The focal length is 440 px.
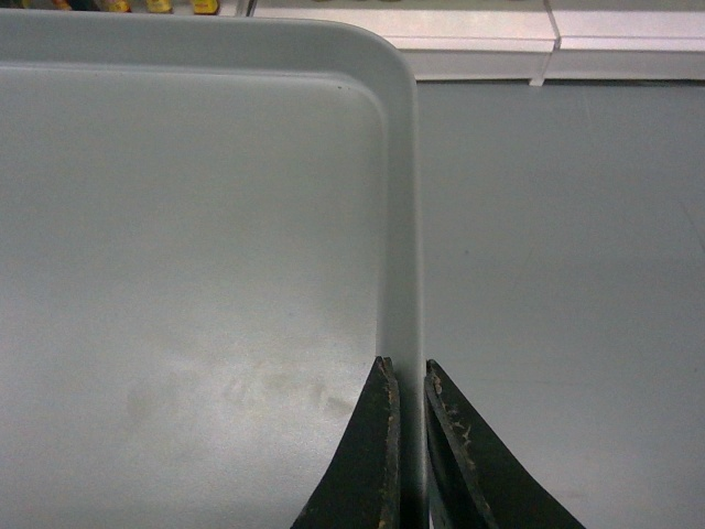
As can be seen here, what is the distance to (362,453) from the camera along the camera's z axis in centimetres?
7.0

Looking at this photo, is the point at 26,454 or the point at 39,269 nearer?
the point at 26,454

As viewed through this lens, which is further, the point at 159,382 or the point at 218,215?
the point at 218,215

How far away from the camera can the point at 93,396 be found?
10.3 cm

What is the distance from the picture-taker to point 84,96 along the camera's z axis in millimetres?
148

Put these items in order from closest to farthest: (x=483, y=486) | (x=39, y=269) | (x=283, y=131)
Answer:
1. (x=483, y=486)
2. (x=39, y=269)
3. (x=283, y=131)

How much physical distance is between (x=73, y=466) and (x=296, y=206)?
0.276 feet

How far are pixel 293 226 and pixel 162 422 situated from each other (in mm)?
61

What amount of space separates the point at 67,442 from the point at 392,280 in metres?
0.084

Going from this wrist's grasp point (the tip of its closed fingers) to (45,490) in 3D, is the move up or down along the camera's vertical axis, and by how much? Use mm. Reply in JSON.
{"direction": "down", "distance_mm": 24}

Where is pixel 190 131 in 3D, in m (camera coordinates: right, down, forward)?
(-0.055, -0.045, 0.142)

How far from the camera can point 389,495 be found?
2.50 inches

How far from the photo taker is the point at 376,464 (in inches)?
2.67

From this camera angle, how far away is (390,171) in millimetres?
135

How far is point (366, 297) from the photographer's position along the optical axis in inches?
4.55

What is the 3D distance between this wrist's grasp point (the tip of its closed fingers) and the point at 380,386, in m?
0.015

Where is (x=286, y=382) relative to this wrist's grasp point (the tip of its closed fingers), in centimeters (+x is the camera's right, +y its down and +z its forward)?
(-2.6, 0.3, 0.3)

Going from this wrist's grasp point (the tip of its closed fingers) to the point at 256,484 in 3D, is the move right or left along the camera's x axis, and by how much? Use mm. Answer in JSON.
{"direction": "left", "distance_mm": 32}

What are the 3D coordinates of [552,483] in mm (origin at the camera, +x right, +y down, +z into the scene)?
(364, 400, 825)

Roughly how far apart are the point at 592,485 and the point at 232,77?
954 millimetres

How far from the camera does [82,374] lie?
0.105 meters

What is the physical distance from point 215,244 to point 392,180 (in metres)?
0.055

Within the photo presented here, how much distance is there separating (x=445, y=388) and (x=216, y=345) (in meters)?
0.058

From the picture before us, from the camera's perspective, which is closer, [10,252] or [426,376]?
[426,376]

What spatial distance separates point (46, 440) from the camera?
9.8 centimetres

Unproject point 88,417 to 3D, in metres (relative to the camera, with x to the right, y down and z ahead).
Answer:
(-0.063, 0.034, 0.101)

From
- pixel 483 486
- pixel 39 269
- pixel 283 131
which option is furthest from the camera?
pixel 283 131
